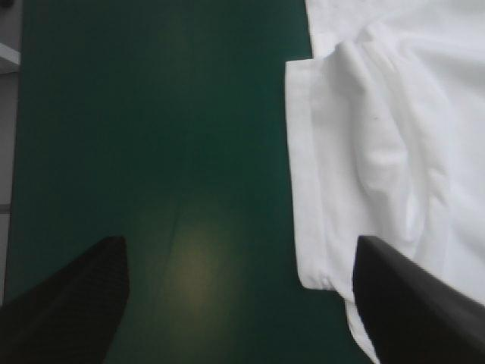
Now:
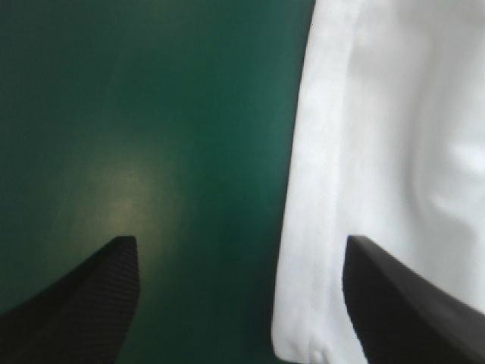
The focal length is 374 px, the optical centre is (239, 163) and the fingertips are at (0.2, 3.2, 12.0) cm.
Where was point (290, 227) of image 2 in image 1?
[298, 215]
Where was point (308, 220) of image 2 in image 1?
[307, 210]
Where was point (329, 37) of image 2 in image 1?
[297, 109]
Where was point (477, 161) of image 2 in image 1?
[381, 159]
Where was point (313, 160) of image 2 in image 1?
[303, 176]
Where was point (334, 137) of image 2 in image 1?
[312, 162]
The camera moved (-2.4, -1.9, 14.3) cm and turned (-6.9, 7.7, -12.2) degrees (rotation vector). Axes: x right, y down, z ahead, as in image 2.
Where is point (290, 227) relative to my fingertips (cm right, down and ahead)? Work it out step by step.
In image 1: (298, 215)
Lens distortion: small
Corrected for the turn = (298, 215) rotated by (6.9, -7.7, 12.2) degrees = (240, 175)
Shift in y = 175 - 227 = -52 px
Pixels from centre = 175 - 163 = 12 px
Depth = (focal length * move down - pixels from centre * move ahead) / shift = (374 * (-1.9) - 12 * 14.3) / (-52) = (-710.6 - 171.6) / (-52) = -882.2 / (-52) = 17.0 cm
Right of the camera = (x - centre x) * depth / focal length = (290 - 239) * 17.0 / 374 = 2.3 cm
Down from the camera = (y - centre y) * depth / focal length = (227 - 163) * 17.0 / 374 = 2.9 cm
From the fingertips = (right, down, depth) - fingertips = (2.3, 2.9, 17.0) - (0.2, 3.2, 12.0) = (2.1, -0.3, 5.0) cm
Between the fingers? no
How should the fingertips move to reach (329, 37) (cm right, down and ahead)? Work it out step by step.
In image 1: (297, 109)
Lens distortion: small
Corrected for the turn = (297, 109) rotated by (6.9, -7.7, 12.2) degrees = (262, 72)
Shift in x = 262 - 329 = -67 px
Pixels from centre = 262 - 239 = 23 px
Depth = (focal length * move right - pixels from centre * move ahead) / shift = (374 * (-2.4) - 23 * 14.3) / (-67) = (-897.6 - 328.9) / (-67) = -1226.5 / (-67) = 18.3 cm
Right of the camera = (x - centre x) * depth / focal length = (329 - 239) * 18.3 / 374 = 4.4 cm
Down from the camera = (y - centre y) * depth / focal length = (37 - 163) * 18.3 / 374 = -6.2 cm
From the fingertips = (right, down, depth) - fingertips = (4.4, -6.2, 18.3) - (0.2, 3.2, 12.0) = (4.2, -9.4, 6.3) cm
Between the fingers? no
